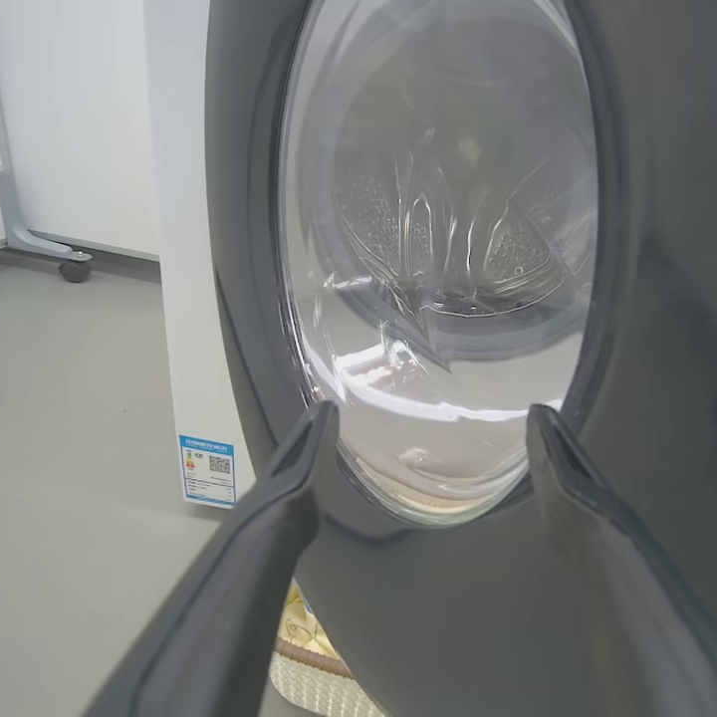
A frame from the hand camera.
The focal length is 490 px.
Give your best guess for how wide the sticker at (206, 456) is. 2.5 inches.
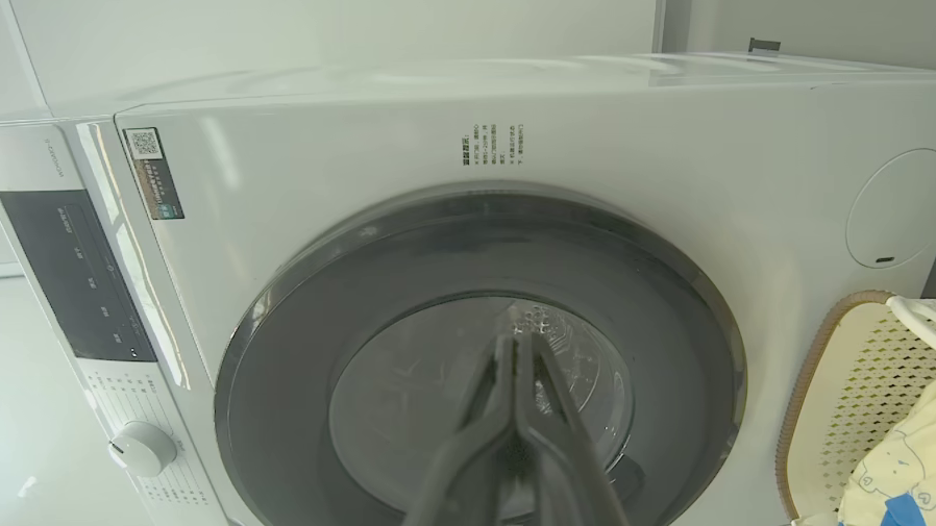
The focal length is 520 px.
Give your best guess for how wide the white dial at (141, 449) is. 2.0 inches.
